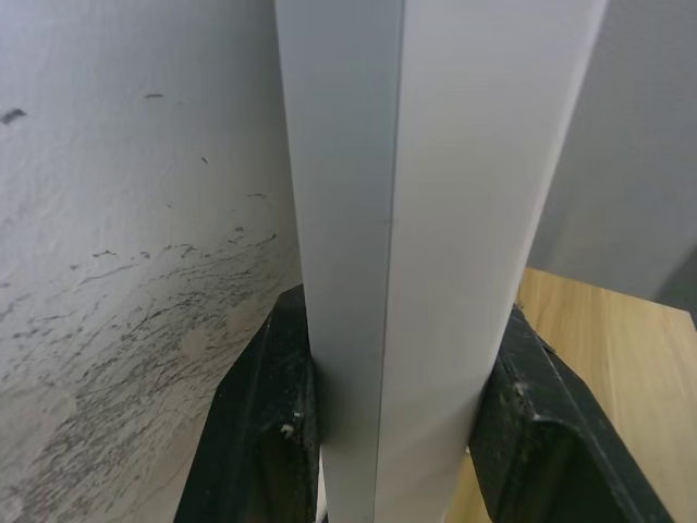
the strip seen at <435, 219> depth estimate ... 5.2 cm.
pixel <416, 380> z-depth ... 6.3 cm.
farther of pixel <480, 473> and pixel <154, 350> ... Pixel <154, 350>.
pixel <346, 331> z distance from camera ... 6.1 cm.
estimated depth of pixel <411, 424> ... 6.9 cm.
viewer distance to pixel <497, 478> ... 6.5 cm.
